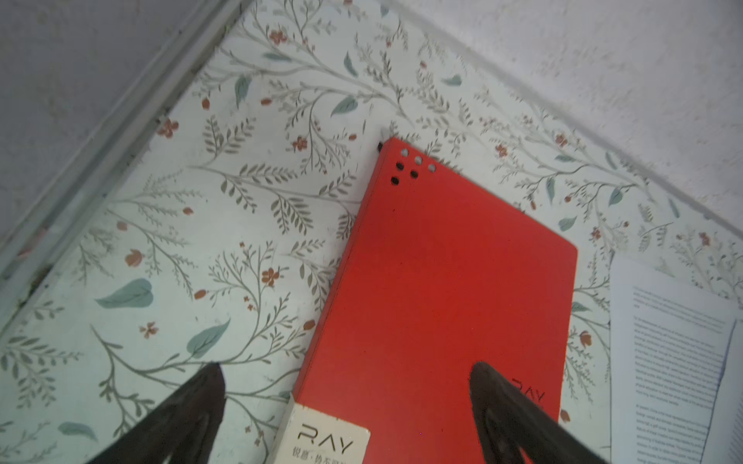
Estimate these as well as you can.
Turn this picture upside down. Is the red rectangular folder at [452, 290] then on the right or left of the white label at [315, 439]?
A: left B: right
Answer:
A: left
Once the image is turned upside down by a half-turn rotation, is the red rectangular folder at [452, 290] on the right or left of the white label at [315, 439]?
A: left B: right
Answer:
A: left
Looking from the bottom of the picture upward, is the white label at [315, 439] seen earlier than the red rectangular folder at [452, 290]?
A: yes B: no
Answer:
A: yes
